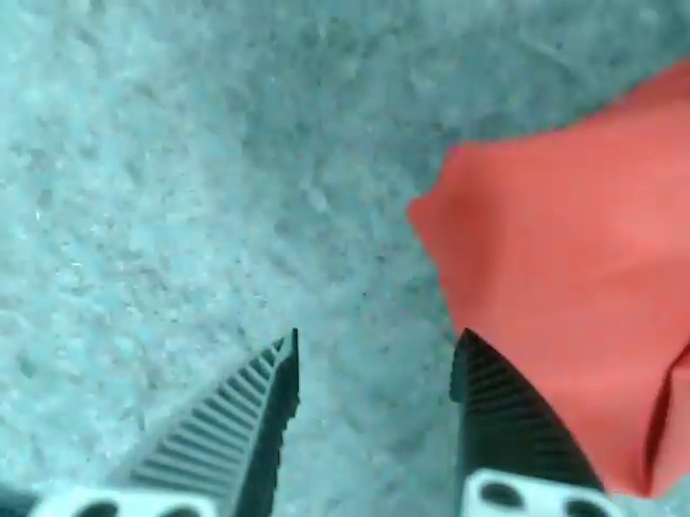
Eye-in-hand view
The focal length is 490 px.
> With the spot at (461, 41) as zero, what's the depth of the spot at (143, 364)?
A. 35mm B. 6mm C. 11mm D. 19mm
A. 35mm
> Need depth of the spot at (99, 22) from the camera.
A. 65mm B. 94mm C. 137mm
C. 137mm
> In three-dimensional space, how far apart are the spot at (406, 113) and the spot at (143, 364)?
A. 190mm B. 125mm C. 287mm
B. 125mm
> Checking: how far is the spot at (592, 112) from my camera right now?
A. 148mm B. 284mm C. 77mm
A. 148mm
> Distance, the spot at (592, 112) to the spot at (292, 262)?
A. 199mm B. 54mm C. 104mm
C. 104mm
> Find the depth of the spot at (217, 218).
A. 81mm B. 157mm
B. 157mm
